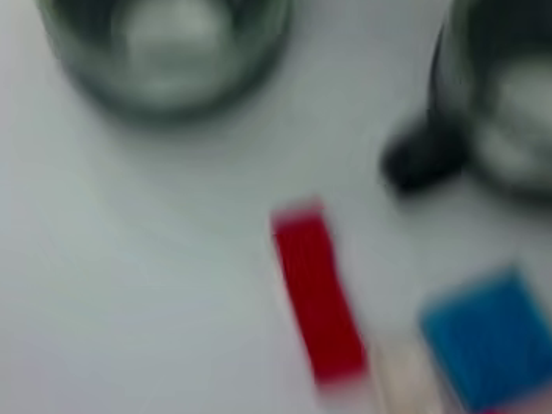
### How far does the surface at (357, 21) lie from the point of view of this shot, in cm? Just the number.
31.2

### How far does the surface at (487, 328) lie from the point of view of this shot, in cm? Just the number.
27.1

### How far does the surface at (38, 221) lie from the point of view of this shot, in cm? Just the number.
28.8

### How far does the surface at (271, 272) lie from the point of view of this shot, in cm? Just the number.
28.5

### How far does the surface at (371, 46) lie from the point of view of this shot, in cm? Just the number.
31.0

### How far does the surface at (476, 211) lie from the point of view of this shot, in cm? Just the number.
29.2

